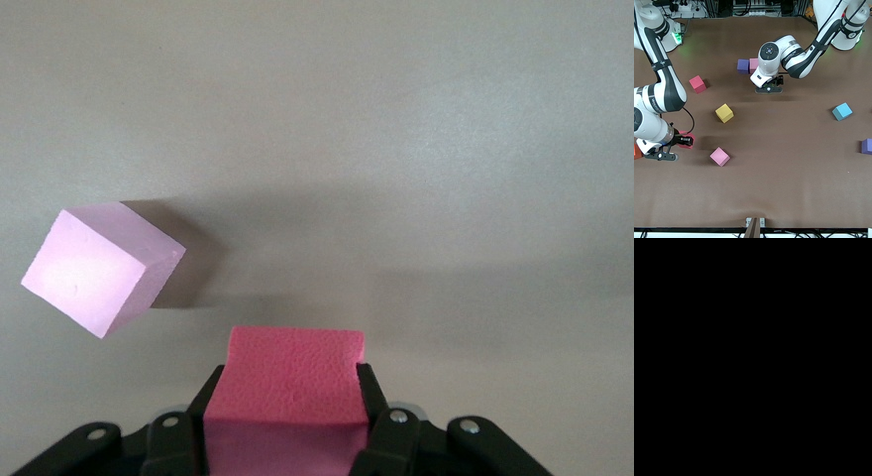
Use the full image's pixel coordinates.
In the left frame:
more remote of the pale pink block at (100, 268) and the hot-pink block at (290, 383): the pale pink block
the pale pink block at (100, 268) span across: 8.5 cm
